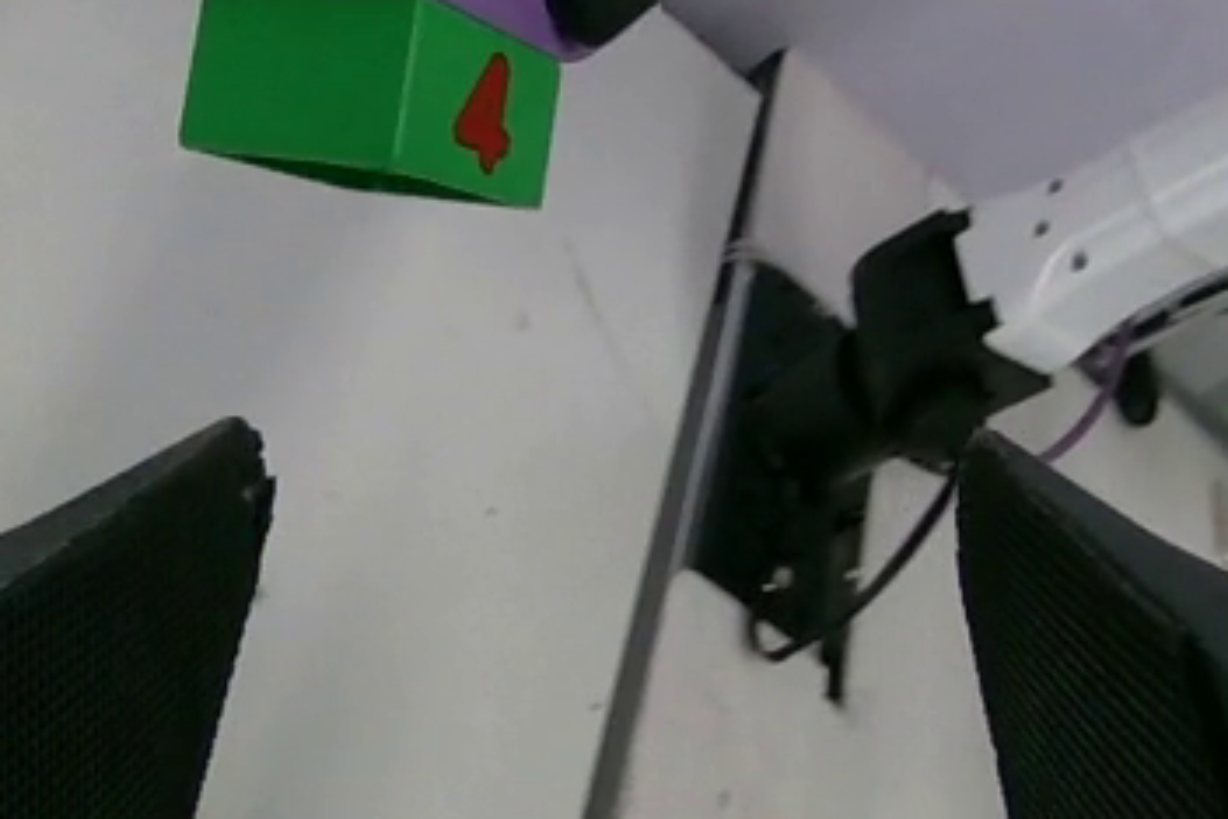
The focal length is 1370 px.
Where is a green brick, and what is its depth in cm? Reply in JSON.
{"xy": [337, 85], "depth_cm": 14.8}
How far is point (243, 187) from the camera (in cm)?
52.4
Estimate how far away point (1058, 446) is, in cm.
86.3
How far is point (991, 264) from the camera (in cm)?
55.3
